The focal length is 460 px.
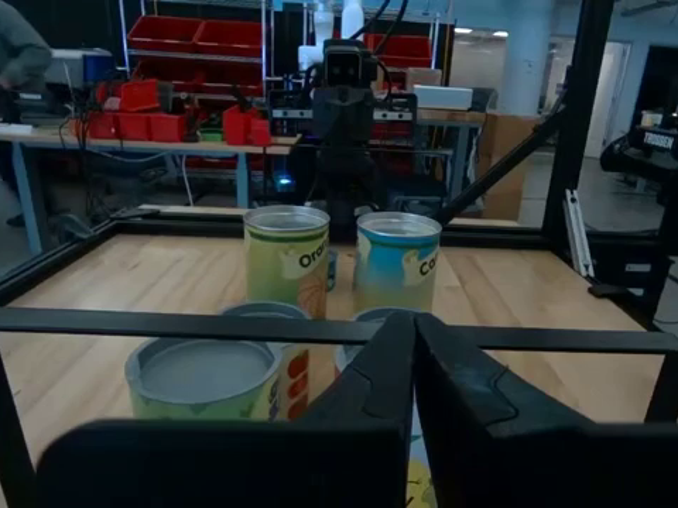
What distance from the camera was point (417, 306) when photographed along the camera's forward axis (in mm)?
359

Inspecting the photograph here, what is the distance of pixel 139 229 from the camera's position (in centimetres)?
78.1

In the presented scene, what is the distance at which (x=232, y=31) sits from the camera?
3.885 metres

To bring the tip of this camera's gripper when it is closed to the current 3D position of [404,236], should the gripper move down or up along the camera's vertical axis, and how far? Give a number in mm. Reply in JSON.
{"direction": "up", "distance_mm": 33}

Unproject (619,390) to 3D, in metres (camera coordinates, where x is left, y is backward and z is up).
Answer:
(-0.259, -0.397, -0.126)

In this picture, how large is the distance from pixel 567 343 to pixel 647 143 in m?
0.916

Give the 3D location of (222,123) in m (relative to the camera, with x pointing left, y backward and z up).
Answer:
(0.597, -2.432, 0.676)

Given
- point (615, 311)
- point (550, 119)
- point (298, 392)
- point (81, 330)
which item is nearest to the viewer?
point (81, 330)

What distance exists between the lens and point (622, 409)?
371 millimetres

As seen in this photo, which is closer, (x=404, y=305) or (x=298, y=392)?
(x=298, y=392)

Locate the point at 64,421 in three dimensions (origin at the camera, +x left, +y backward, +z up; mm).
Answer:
(202, -352, -124)

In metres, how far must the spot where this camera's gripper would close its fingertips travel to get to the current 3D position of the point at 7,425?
0.127

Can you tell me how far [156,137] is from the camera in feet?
7.924

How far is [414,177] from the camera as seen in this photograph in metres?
2.961

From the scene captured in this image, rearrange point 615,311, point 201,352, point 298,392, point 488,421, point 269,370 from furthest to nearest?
point 615,311, point 298,392, point 201,352, point 269,370, point 488,421

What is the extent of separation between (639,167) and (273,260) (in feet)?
2.657

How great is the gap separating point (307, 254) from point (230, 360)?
5.82 inches

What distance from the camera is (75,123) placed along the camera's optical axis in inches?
96.09

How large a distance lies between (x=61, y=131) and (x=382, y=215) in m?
2.603

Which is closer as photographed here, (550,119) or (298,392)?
(298,392)

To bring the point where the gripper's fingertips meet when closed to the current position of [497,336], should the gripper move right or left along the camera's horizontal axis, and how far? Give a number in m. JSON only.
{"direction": "right", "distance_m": 0.027}

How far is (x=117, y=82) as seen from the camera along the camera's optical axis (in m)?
2.411

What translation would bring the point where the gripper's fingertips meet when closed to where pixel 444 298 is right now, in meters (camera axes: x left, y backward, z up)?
(-0.114, -0.465, -0.036)

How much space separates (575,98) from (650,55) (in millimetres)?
4781

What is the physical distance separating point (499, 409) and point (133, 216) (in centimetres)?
83.8

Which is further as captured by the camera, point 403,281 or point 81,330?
point 403,281

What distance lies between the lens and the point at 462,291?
599 millimetres
